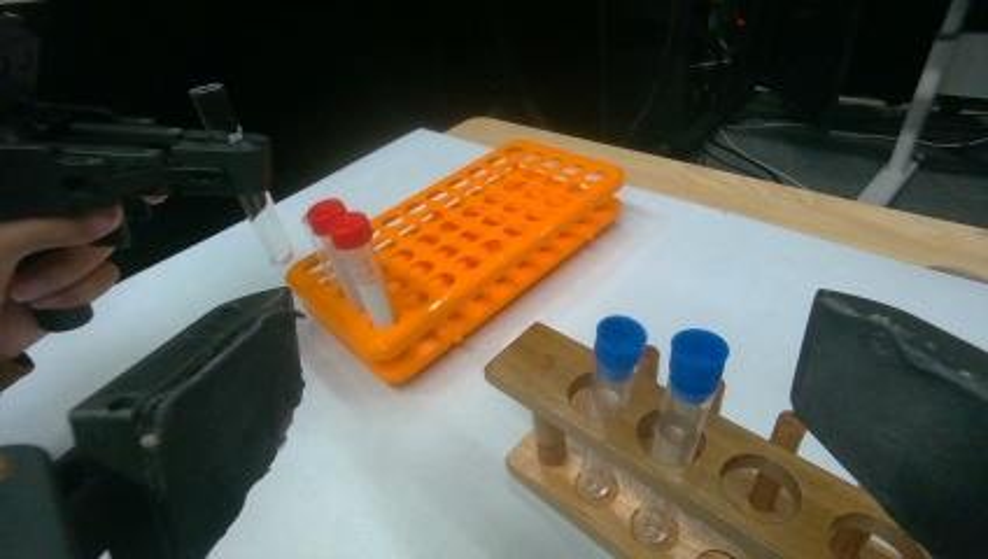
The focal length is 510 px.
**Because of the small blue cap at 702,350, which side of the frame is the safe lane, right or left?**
Left.

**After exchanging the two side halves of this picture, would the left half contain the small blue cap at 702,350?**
Yes.

